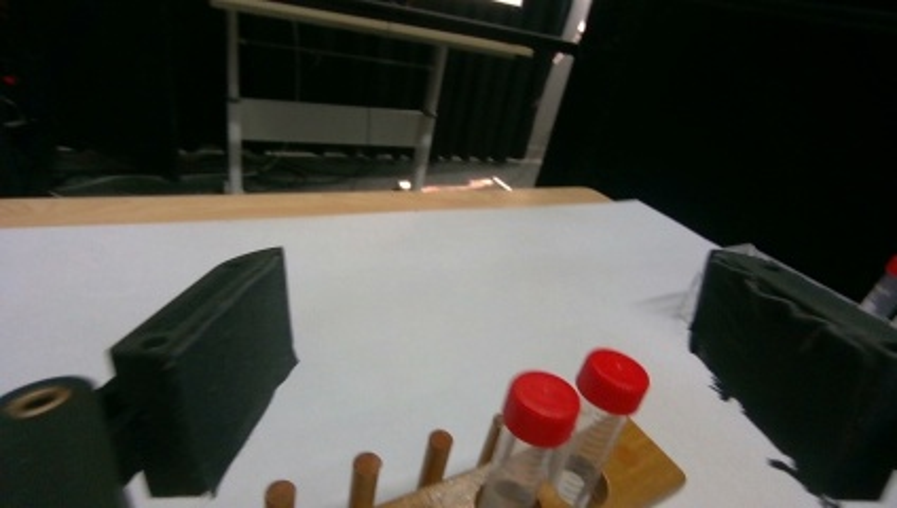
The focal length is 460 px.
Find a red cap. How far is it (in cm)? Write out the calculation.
Location: (540, 413)
Endpoints: (506, 397), (574, 420)
Size in the image = √((574 - 506)² + (420 - 397)²) = 72 px
Physical size ≈ 1.9 cm
Distance = focal length × physical size / size in the image = 460 × 1.9 / 72 = 12.1 cm
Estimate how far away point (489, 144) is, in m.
2.694
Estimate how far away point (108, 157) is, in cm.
164.0
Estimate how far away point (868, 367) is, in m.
0.057
